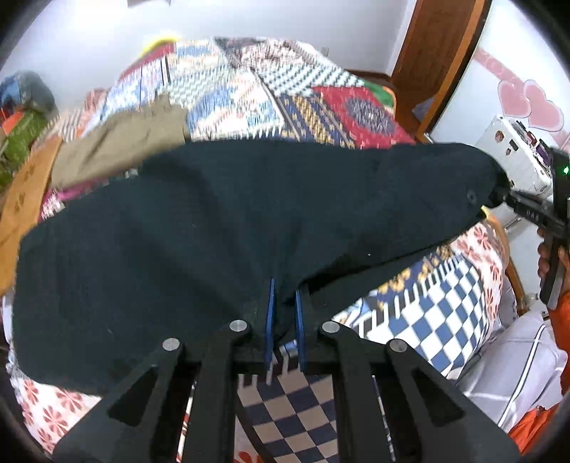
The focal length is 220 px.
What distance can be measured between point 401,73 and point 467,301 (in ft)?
7.859

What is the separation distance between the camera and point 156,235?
166 millimetres

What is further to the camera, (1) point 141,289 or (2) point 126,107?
(2) point 126,107

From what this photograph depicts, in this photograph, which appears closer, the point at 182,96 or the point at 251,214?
the point at 251,214

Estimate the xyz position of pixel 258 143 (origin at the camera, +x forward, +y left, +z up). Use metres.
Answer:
(0.226, 0.030, 0.095)

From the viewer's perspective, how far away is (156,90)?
406 mm

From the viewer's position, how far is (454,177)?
18.3 centimetres

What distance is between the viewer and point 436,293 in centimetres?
13.4

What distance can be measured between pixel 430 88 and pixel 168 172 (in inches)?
86.58

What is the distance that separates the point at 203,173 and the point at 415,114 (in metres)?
1.950

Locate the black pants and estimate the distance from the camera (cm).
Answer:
[221,228], 16.8 cm

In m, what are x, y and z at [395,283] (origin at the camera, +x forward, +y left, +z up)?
(0.139, -0.078, -0.037)

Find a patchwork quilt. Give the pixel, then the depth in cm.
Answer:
(249, 89), 32.9 cm

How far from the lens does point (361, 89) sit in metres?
0.409

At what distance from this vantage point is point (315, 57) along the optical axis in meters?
0.477

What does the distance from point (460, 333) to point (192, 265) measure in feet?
0.690

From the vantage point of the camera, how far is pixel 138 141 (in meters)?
0.270

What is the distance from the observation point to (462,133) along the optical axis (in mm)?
913
